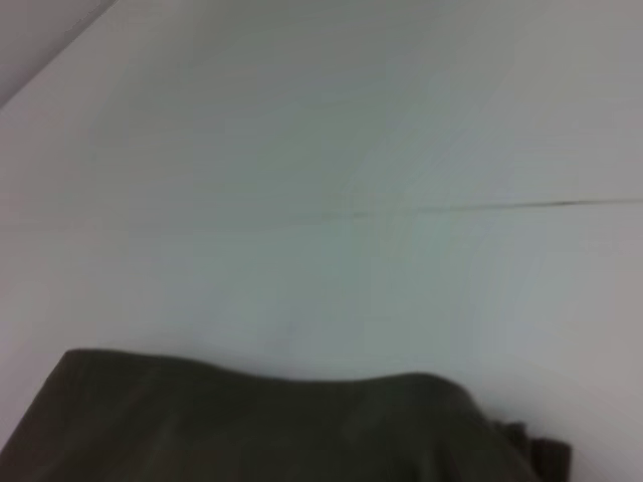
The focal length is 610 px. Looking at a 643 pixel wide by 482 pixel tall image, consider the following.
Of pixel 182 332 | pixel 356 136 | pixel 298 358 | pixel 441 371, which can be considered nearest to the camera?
pixel 441 371

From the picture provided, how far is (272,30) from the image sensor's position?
653mm

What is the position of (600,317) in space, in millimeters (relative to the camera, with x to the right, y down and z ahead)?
(116, 32, 261)

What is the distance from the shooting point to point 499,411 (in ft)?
0.809

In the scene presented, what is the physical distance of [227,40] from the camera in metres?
0.682

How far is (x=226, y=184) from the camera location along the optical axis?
45.7cm

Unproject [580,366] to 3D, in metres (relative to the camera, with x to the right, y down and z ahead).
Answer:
(0.102, 0.050, 0.248)

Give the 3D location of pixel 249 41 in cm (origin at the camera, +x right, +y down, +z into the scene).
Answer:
(-8.3, -21.6, 65.7)

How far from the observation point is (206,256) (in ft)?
1.312

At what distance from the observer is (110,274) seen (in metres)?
0.427

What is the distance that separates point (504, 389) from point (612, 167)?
0.145 m

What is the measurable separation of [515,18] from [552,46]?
6.1 centimetres

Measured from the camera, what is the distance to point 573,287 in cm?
27.7

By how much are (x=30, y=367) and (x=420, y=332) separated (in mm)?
249

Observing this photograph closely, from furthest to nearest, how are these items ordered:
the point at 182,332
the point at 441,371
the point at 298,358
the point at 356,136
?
the point at 356,136, the point at 182,332, the point at 298,358, the point at 441,371

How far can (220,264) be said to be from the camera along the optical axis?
1.272ft

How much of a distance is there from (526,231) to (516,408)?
102 millimetres

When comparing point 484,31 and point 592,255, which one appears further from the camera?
point 484,31

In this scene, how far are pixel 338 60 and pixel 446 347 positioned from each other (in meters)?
0.338

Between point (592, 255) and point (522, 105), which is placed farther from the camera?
point (522, 105)

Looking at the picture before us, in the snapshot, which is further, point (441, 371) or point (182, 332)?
point (182, 332)

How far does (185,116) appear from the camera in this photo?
1.885ft

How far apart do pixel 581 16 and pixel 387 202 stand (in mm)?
214
